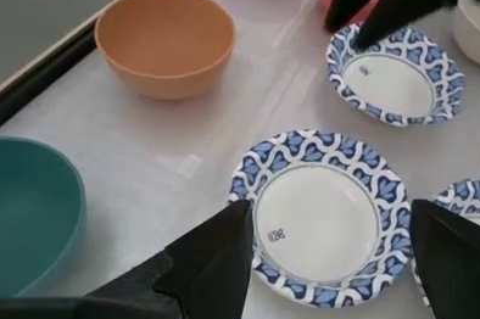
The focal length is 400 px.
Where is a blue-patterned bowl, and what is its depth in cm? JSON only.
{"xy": [397, 80], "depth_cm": 56.8}
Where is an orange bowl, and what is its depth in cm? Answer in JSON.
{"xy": [165, 29], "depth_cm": 50.3}
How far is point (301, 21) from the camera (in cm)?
61.6
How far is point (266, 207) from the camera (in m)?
0.421
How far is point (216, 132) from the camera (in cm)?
46.8
